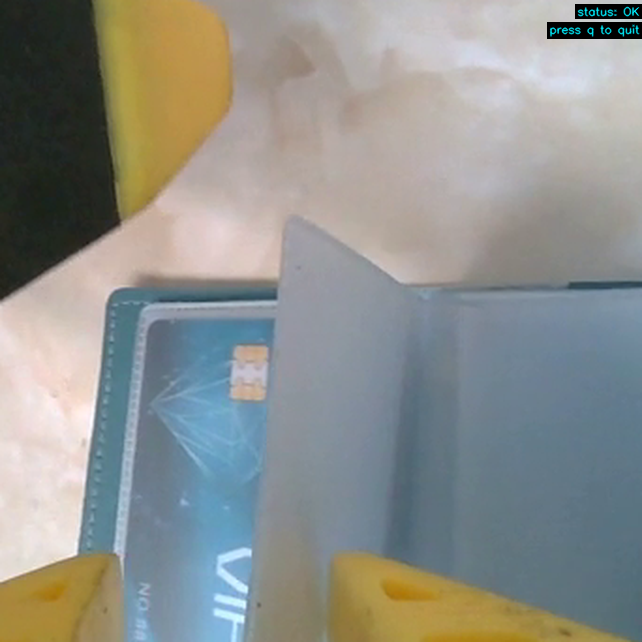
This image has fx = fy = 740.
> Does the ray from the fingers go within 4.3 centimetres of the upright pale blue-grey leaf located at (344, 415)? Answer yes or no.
Yes
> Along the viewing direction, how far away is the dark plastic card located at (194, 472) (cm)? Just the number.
15.0
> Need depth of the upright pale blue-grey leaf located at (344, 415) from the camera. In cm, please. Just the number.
11.1
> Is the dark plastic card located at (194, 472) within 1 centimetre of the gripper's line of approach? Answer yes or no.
No
